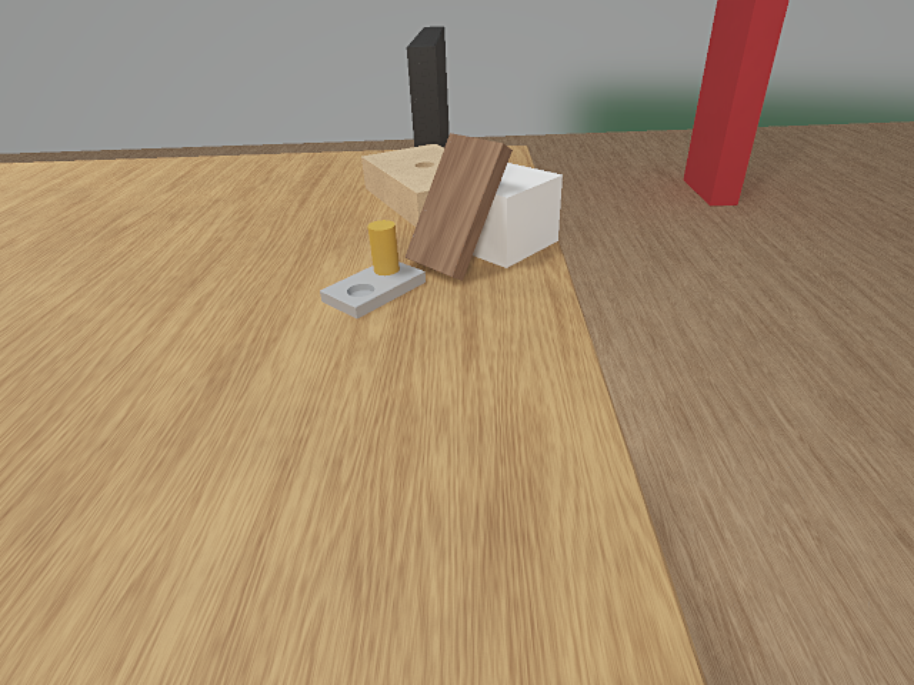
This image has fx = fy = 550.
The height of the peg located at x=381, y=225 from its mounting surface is 1.6 inches.
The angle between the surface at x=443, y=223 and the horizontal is 56 degrees.
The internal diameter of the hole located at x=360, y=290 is 0.9 inches.
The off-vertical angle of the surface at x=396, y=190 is 1 degree.
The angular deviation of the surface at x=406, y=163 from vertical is 90 degrees.
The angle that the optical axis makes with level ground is 34 degrees.
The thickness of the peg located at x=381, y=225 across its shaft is 0.9 inches.
